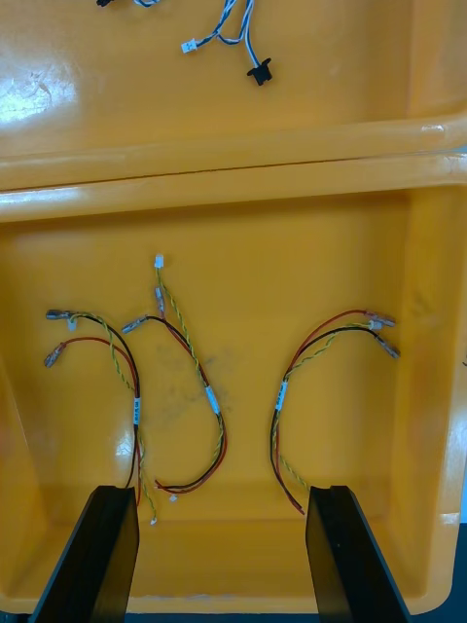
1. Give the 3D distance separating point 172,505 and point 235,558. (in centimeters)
6.7 centimeters
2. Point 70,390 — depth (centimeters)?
30.0 centimeters
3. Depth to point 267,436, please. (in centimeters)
30.5 centimeters
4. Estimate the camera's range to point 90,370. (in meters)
0.293 meters
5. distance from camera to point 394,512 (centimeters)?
31.1 centimeters
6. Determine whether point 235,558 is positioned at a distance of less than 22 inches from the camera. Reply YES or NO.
YES
